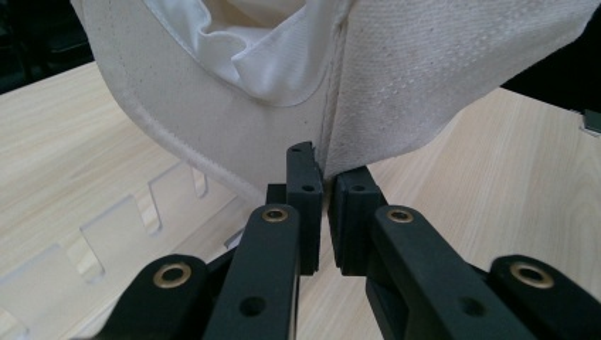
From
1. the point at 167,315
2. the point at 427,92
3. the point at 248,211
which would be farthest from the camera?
the point at 248,211

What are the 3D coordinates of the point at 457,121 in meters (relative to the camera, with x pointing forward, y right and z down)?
(0.356, 0.184, -0.056)

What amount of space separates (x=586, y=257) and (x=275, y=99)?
0.272 m

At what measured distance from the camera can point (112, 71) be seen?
169 millimetres

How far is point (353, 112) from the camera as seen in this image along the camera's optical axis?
8.4cm

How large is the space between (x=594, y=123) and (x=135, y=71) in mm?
492

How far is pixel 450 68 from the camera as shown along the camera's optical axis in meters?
0.078

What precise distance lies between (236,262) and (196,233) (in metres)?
0.180

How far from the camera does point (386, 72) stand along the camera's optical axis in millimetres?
78

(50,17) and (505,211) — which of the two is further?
(50,17)

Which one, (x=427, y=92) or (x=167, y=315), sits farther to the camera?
(x=427, y=92)

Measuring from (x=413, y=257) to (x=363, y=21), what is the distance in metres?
0.053

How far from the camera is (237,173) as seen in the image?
0.180m

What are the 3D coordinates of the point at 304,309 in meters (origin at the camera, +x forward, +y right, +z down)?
(0.195, 0.003, 0.090)

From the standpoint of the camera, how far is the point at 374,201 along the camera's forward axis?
0.279 ft

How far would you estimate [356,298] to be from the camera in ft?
0.665

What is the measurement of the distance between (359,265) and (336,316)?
0.403 ft

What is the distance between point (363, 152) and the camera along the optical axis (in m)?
0.093

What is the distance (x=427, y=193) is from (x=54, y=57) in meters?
1.170

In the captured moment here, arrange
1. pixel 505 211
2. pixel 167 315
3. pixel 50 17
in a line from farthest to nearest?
pixel 50 17 → pixel 505 211 → pixel 167 315

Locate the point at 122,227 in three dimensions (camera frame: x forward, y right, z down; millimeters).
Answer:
(170, -98, 32)

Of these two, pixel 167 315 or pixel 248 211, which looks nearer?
pixel 167 315

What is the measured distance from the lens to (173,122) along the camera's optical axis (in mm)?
184
